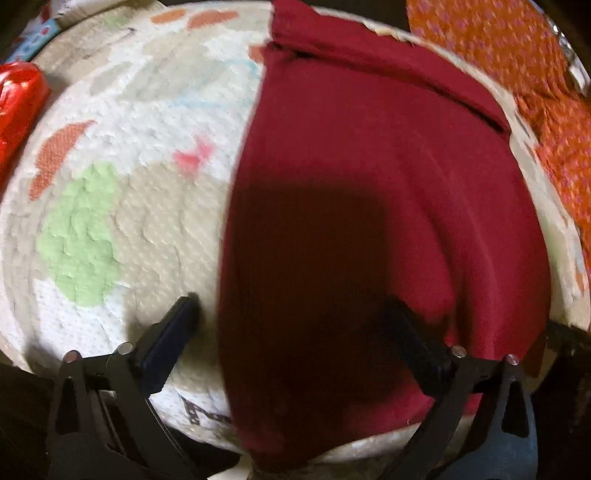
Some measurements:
Which has the lower depth value, the surface at x=444, y=331 or the surface at x=125, y=112?
the surface at x=444, y=331
If you stretched a string from the patterned quilt @ x=122, y=206 straight to the surface at x=305, y=359, how long would it be? Give it in centimeters. A rough figure will do.
about 13 centimeters
Looking at this photo, what's the depth of the surface at x=313, y=290? Give it in centimeters. A rough figure will do.
about 10 centimeters
